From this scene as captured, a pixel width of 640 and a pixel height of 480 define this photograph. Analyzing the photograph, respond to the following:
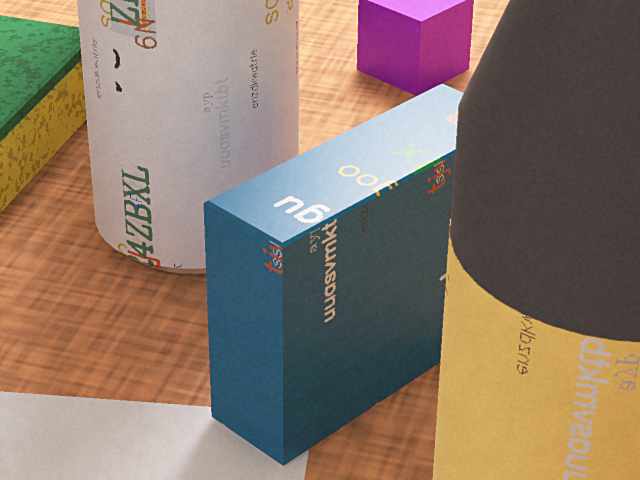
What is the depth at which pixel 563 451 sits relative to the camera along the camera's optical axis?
0.260 metres

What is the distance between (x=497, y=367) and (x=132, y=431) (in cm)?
16.3

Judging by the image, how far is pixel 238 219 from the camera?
36.1 centimetres

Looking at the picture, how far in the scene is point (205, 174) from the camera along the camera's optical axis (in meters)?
0.435

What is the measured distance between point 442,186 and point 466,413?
0.411 ft

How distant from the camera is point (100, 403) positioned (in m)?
0.410

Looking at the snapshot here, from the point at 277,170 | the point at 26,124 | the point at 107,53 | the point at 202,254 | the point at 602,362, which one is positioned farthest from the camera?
the point at 26,124

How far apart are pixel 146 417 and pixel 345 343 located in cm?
5.9

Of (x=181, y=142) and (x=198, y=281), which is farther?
(x=198, y=281)

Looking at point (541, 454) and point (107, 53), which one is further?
point (107, 53)

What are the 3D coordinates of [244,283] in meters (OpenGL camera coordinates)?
(-0.018, -0.010, -0.369)

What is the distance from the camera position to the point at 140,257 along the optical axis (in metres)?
0.455

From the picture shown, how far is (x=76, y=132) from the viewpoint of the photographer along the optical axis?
1.742 feet

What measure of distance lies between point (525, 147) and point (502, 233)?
0.052 feet

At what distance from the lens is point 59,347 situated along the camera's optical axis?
0.430 m

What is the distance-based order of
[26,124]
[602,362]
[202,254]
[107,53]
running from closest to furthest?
[602,362] → [107,53] → [202,254] → [26,124]

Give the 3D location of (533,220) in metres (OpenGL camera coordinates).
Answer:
(0.033, 0.003, -0.241)

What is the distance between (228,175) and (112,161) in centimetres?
3.4

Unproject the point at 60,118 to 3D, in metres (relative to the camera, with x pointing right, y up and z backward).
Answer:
(-0.086, 0.040, -0.514)

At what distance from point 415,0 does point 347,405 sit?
0.664 feet

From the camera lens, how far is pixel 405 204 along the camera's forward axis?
381 mm

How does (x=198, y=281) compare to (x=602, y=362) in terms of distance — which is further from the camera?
(x=198, y=281)

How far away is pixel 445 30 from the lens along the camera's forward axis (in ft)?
1.811
